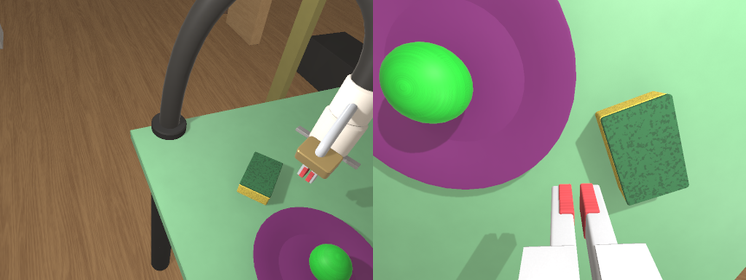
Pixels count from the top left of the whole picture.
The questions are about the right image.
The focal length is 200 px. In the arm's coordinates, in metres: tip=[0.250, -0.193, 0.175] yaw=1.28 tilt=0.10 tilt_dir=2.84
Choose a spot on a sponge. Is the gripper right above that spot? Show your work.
Sponge: pixel (644, 147)
Going straight down, the gripper lands at: (567, 142)
Gap right in the image ≈ 0.074 m
Gap up in the image ≈ 0.005 m (measured parallel to the ground, though from here the point appears below the landing spot)
Image right, in the arm's axes = (cos(yaw), sin(yaw)) = (cos(1.28), sin(1.28)) = (0.287, 0.958)
Image up, in the arm's axes = (-sin(yaw), cos(yaw)) = (-0.958, 0.287)
Move = gap right × image right + gap up × image up = 0.074 × (0.287, 0.958) + 0.005 × (-0.958, 0.287) = (0.016, 0.072) m
New position = tip + move = (0.250, -0.193) + (0.016, 0.072) = (0.266, -0.121) m
Length of the move = √(0.016² + 0.072²) = 0.074 m
Lined up (within 0.02 m)? 0.074 ≥ 0.02, so no
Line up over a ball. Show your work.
Ball: pixel (425, 82)
Going straight down, the gripper lands at: (567, 142)
Gap right in the image ≈ -0.104 m
Gap up in the image ≈ 0.072 m
Image right, in the arm's axes = (cos(yaw), sin(yaw)) = (cos(1.28), sin(1.28)) = (0.287, 0.958)
Image up, in the arm's axes = (-sin(yaw), cos(yaw)) = (-0.958, 0.287)
Move = gap right × image right + gap up × image up = -0.104 × (0.287, 0.958) + 0.072 × (-0.958, 0.287) = (-0.099, -0.079) m
New position = tip + move = (0.250, -0.193) + (-0.099, -0.079) = (0.151, -0.272) m
Length of the move = √((-0.099)² + (-0.079)²) = 0.127 m
Already lined up (within 0.02 m)? 0.127 ≥ 0.02, so no
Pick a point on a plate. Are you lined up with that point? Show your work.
Plate: pixel (507, 89)
Going straight down, the gripper lands at: (567, 142)
Gap right in the image ≈ -0.061 m
Gap up in the image ≈ 0.062 m
Image right, in the arm's axes = (cos(yaw), sin(yaw)) = (cos(1.28), sin(1.28)) = (0.287, 0.958)
Image up, in the arm's axes = (-sin(yaw), cos(yaw)) = (-0.958, 0.287)
Move = gap right × image right + gap up × image up = -0.061 × (0.287, 0.958) + 0.062 × (-0.958, 0.287) = (-0.077, -0.041) m
New position = tip + move = (0.250, -0.193) + (-0.077, -0.041) = (0.173, -0.234) m
Length of the move = √((-0.077)² + (-0.041)²) = 0.087 m
Lined up (within 0.02 m)? 0.087 ≥ 0.02, so no
